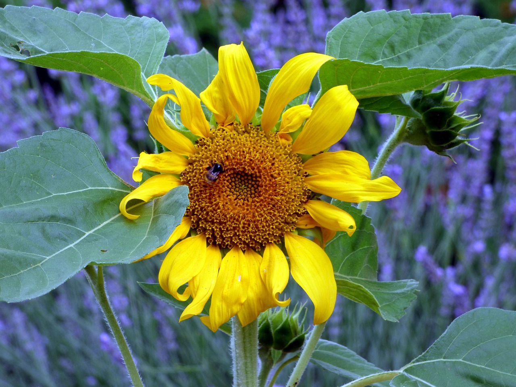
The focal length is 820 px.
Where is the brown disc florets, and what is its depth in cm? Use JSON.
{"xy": [244, 187], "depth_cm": 54.1}
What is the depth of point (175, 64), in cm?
60.8
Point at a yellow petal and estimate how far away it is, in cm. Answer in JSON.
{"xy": [353, 188], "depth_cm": 49.9}
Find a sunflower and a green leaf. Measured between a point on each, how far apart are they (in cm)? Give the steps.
Sunflower: at (254, 188), depth ≈ 53.8 cm
Green leaf: at (366, 268), depth ≈ 53.7 cm
Difference across the image ≈ 9.0 cm
Depth difference = 53.8 - 53.7 = 0.1 cm
Distance = √(difference across the image² + depth difference²) = √(9.0² + 0.1²) = 9.0 cm
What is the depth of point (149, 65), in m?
0.55
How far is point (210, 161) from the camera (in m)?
0.52
